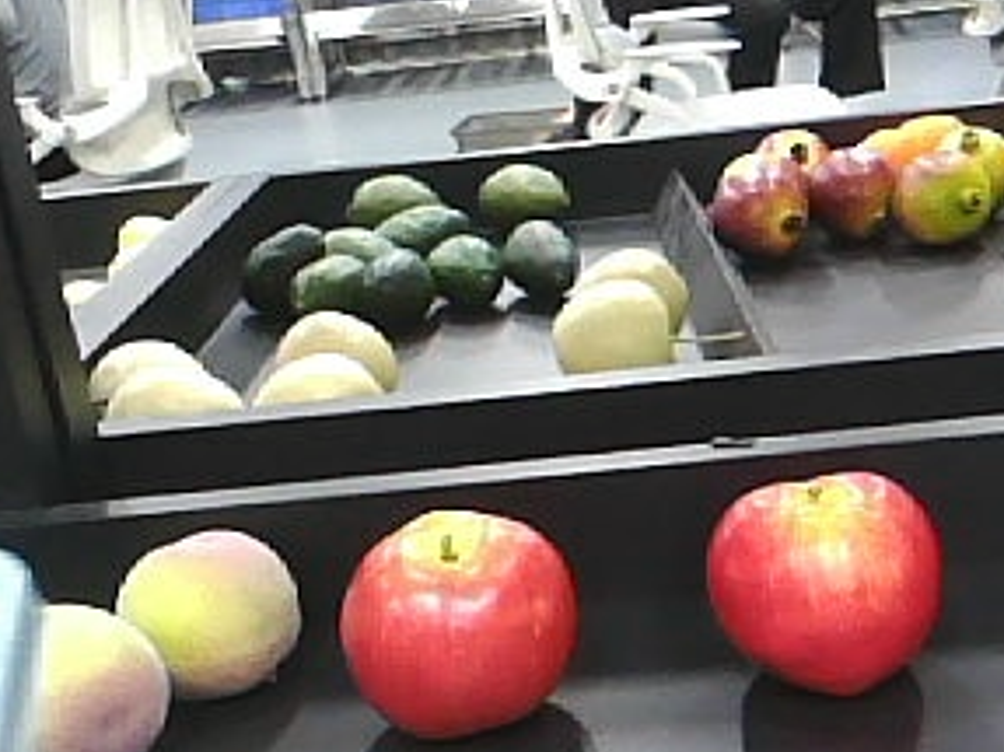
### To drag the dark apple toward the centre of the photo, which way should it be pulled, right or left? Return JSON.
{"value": "left"}

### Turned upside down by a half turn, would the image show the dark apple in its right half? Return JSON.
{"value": "no"}

